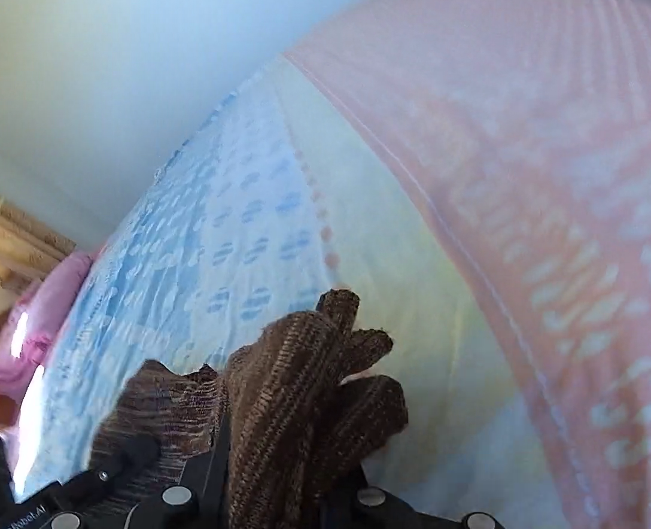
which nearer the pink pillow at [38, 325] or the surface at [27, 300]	The pink pillow at [38, 325].
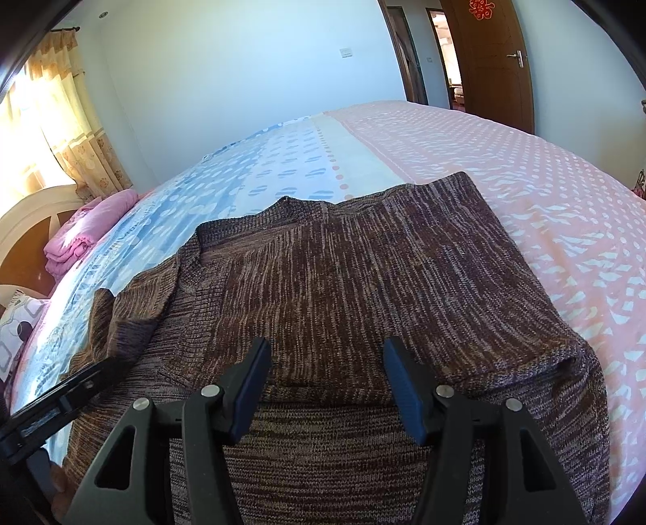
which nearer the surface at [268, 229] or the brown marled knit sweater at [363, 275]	The brown marled knit sweater at [363, 275].
